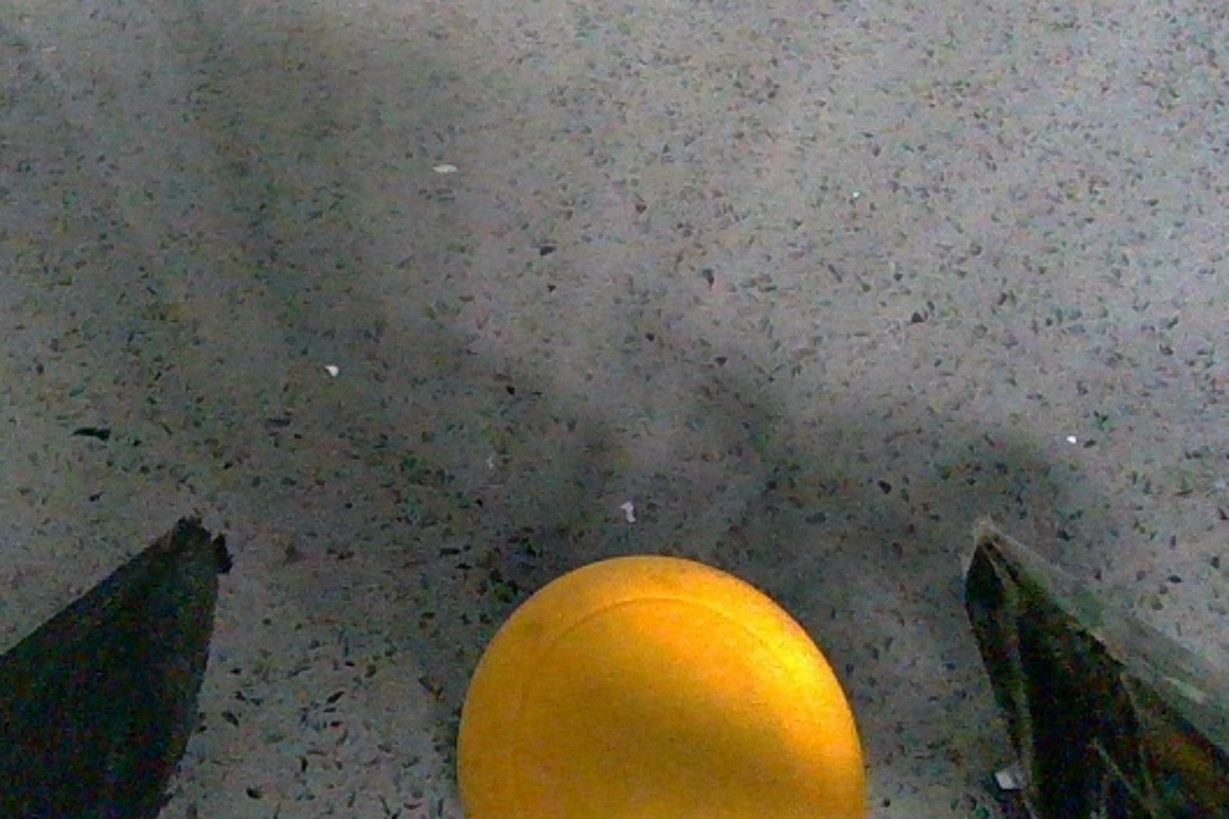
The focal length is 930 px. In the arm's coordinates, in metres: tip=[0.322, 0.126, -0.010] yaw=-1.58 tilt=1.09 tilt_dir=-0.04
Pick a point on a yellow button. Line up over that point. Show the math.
Yellow button: at (664, 731)
Where the gripper would land: (581, 556)
Gap right in the image: about 0.005 m
Gap up in the image: about -0.020 m
Image right, in the arm's axes = (cos(yaw), sin(yaw)) = (cos(-1.58), sin(-1.58)) = (-0.009, -1.000)
Image up, in the arm's axes = (-sin(yaw), cos(yaw)) = (1.000, -0.009)
Move = gap right * image right + gap up * image up = 0.005 * (-0.009, -1.000) + (-0.020) * (1.000, -0.009) = (-0.020, -0.005) m
New position = tip + move = (0.322, 0.126) + (-0.020, -0.005) = (0.302, 0.121) m
Distance to move = sqrt((-0.020)^2 + (-0.005)^2) = 0.021 m
Lined up to begin with (within 0.02 m)? 0.021 >= 0.02, so no
